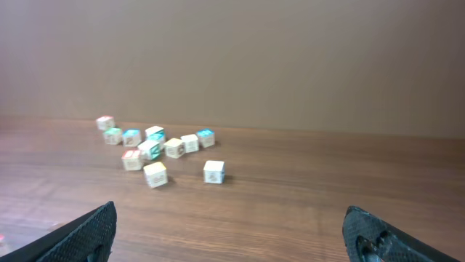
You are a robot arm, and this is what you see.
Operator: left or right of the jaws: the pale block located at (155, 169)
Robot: left
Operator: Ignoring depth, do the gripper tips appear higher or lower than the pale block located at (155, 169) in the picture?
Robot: lower
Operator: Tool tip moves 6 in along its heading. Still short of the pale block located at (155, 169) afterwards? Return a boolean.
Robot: true
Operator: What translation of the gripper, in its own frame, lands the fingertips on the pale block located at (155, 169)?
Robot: 5.2 in to the left; 6.3 in down; 10.6 in forward
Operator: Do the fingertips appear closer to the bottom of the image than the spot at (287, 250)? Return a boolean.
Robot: false
